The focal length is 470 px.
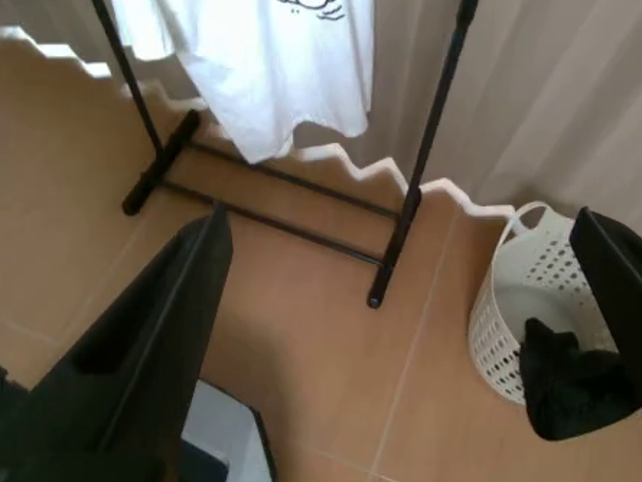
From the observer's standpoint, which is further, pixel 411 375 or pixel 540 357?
pixel 411 375

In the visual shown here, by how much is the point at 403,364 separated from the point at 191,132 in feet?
3.20

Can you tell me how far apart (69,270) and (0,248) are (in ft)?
0.67

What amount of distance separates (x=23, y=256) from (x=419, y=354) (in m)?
1.10

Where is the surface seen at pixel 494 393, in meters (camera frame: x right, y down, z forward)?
(0.449, 0.393, 1.176)

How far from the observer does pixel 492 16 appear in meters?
0.93

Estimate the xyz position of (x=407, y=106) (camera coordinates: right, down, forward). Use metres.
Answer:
(0.237, -0.365, 1.262)

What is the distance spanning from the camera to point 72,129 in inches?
61.93

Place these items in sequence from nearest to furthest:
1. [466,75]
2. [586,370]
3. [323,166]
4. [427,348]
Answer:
1. [586,370]
2. [466,75]
3. [427,348]
4. [323,166]

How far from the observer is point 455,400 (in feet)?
3.83

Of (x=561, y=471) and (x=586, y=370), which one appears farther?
(x=561, y=471)

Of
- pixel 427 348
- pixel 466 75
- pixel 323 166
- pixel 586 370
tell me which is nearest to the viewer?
pixel 586 370

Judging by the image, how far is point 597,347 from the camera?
45.07 inches

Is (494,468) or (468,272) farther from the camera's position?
(468,272)

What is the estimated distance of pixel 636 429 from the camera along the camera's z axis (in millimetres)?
1126

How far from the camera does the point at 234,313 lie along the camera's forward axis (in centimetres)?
127.8

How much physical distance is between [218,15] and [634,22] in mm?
744

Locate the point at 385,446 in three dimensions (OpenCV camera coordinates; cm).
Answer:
(15.9, 49.5, 112.0)

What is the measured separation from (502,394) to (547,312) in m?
0.28

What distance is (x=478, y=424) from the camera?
114.1cm

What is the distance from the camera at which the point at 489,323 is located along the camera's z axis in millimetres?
1008

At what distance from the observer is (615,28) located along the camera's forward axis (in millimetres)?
825

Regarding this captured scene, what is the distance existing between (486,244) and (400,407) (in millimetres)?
552
